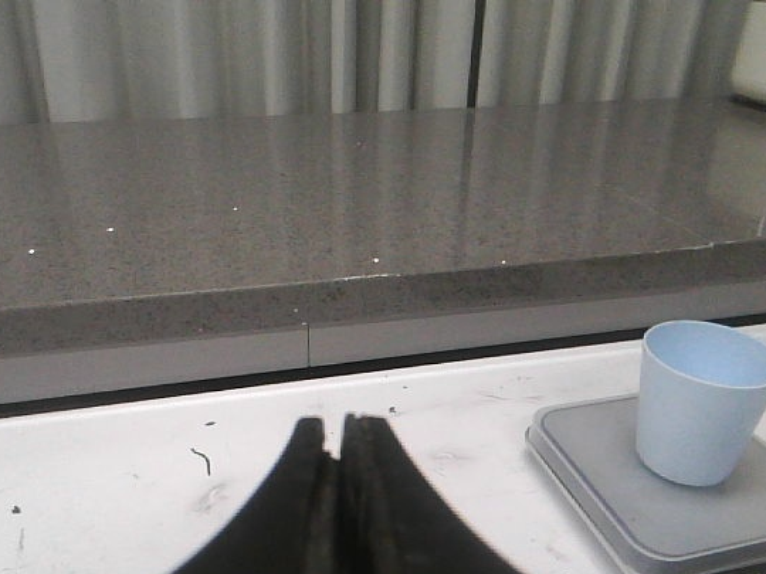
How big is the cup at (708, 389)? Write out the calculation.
Physical size ≈ 10.1 cm
Opposite edges: (701, 484), (714, 323)
Size in pixels = √((714 − 701)² + (484 − 323)²) = 162 px
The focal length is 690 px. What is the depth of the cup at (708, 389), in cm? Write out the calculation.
Distance = focal length × physical size / size in pixels = 690 × 10.1 / 162 = 43.0 cm
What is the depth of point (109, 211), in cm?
71.6
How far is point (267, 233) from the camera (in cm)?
66.6
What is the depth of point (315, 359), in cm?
61.2
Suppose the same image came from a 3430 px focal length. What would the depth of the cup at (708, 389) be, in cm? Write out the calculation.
Distance = focal length × physical size / size in pixels = 3430 × 10.1 / 162 = 213.8 cm
